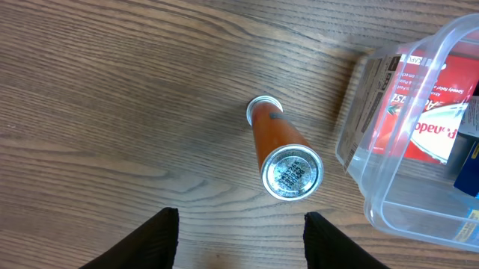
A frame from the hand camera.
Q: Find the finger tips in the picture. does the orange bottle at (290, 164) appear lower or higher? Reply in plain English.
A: The orange bottle at (290, 164) is higher in the picture.
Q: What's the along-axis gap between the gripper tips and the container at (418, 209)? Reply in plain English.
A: 2.7 in or so.
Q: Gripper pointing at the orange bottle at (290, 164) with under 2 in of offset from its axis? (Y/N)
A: Y.
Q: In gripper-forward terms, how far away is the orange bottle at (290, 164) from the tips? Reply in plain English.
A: 1.0 in more.
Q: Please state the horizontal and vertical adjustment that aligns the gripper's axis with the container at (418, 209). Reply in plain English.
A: The gripper should go 5.3 in to the right and 2.3 in down.
